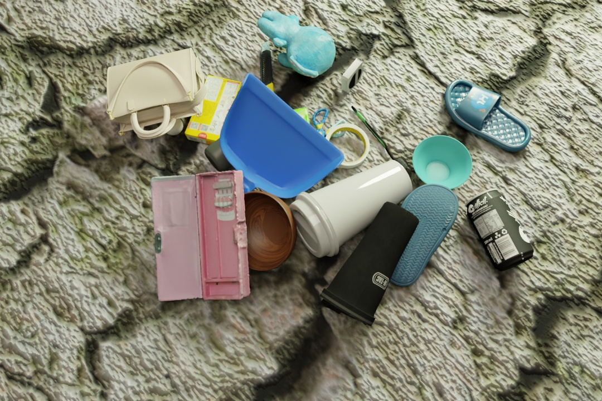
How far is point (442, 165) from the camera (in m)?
1.03
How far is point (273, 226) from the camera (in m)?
0.92
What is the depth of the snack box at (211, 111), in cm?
107.9
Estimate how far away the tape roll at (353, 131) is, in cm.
106.3
